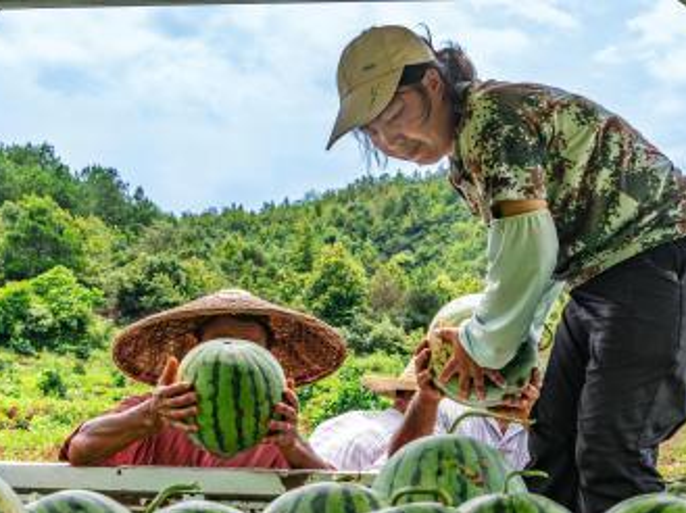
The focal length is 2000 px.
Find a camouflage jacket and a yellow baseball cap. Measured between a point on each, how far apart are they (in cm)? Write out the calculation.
Camouflage jacket: at (574, 174), depth ≈ 421.5 cm
Yellow baseball cap: at (374, 74), depth ≈ 432.4 cm
Gap across the image ≈ 48.1 cm
Depth gap = 432.4 - 421.5 = 10.9 cm
Straight-line distance = √(gap across the image² + depth gap²) = √(48.1² + 10.9²) = 49.3 cm
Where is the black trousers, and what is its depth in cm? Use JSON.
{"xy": [632, 370], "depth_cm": 422.5}
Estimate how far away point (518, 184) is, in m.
4.143
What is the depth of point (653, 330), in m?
4.217
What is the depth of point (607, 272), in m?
4.290
